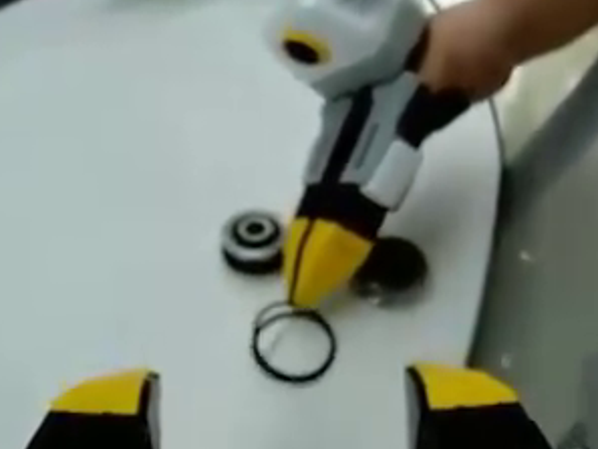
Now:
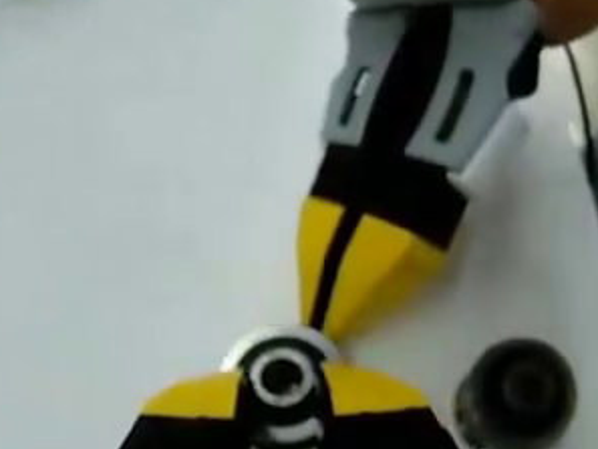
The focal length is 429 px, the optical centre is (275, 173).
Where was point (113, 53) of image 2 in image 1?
[192, 63]
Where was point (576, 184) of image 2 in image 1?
[489, 183]
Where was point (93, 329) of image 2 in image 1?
[164, 214]
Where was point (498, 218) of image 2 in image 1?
[420, 192]
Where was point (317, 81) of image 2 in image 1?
hidden
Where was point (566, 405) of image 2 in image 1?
[419, 281]
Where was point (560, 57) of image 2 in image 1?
[523, 103]
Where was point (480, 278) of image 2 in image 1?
[395, 220]
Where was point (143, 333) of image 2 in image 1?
[194, 218]
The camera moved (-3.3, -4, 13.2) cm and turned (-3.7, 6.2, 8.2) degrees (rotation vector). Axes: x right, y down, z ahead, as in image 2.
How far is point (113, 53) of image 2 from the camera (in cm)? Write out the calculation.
Match in image 1: (192, 63)
Lens distortion: too large to triangulate
Depth by eye ≈ 34.5 cm
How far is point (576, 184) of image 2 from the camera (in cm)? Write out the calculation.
Match in image 1: (489, 183)
Lens distortion: too large to triangulate
Depth by eye ≈ 19.3 cm
